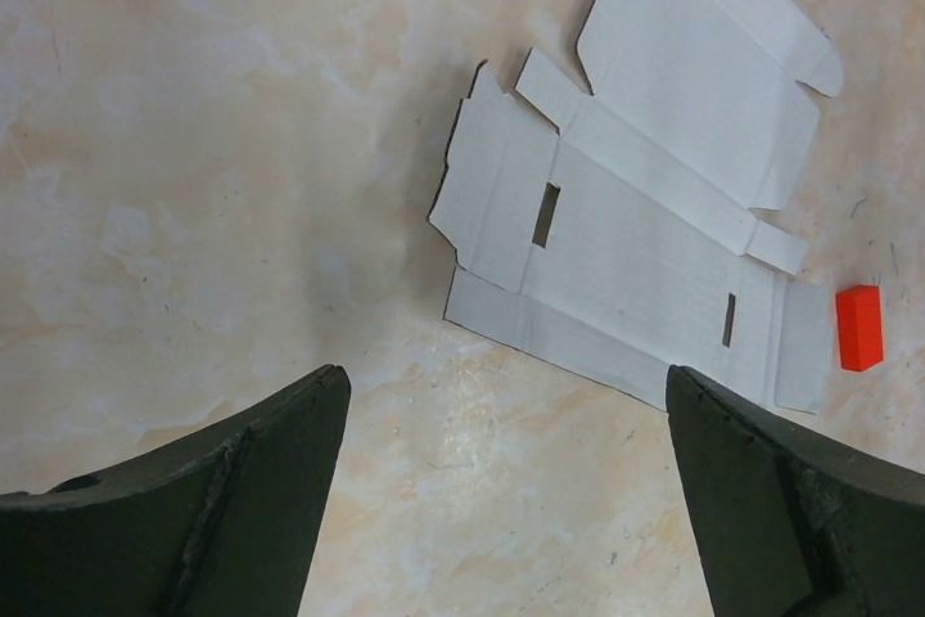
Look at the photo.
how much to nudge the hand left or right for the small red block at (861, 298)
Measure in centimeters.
About 21.7 centimeters right.
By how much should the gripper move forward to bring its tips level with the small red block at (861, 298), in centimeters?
14.1 centimeters.
